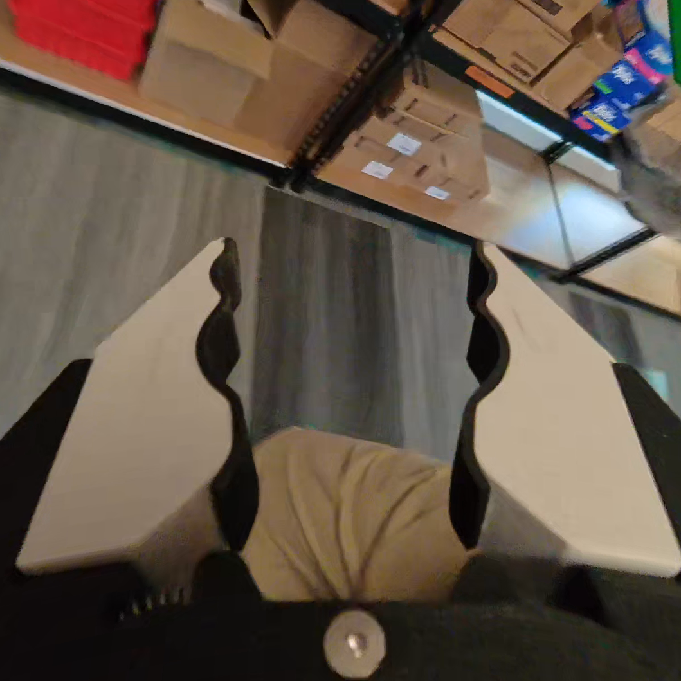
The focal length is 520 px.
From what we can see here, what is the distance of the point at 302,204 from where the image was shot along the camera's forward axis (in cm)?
156.7

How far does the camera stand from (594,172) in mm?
2414

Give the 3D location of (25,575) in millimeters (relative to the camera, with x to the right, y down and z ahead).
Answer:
(-36, 26, 65)

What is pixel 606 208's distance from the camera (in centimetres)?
240.0

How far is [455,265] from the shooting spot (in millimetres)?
1843

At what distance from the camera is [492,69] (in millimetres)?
1154

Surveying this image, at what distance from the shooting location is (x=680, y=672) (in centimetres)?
5.4

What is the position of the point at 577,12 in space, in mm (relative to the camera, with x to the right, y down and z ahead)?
(521, -722, 1031)

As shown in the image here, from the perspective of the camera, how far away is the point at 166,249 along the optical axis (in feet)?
4.243

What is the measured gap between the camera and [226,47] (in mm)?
1057

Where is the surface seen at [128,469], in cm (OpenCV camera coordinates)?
(-2.9, 1.7, 7.5)

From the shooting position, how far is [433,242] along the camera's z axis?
1827mm
